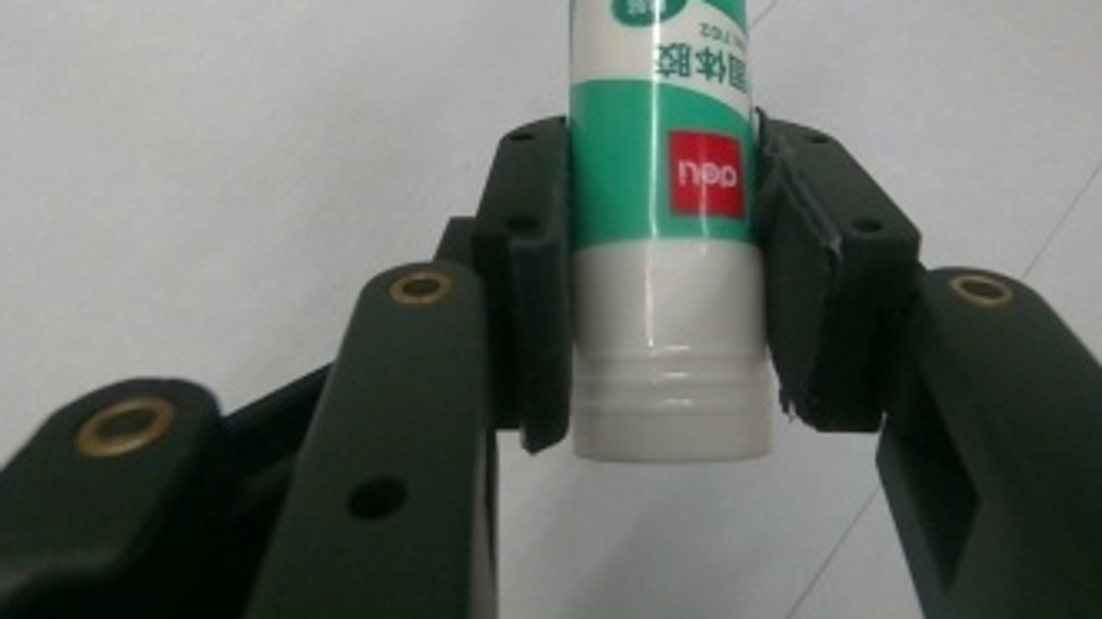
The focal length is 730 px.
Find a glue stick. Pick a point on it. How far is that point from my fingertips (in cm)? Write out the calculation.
Where the fingertips would meet: pixel (644, 218), depth ≈ 10.8 cm
Glue stick: pixel (667, 291), depth ≈ 7.8 cm
Forward = object depth - fingertip depth = 7.8 - 10.8 = -3.0 cm
Right of the fingertips ≈ 0.1 cm
Down from the fingertips ≈ 0.9 cm
Distance = sqrt(forward^2 + right^2 + down^2) = sqrt((-3.0)^2 + 0.1^2 + 0.9^2) = 3.1 cm
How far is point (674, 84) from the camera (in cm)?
8.4
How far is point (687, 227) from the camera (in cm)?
8.0
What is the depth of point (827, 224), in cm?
7.3
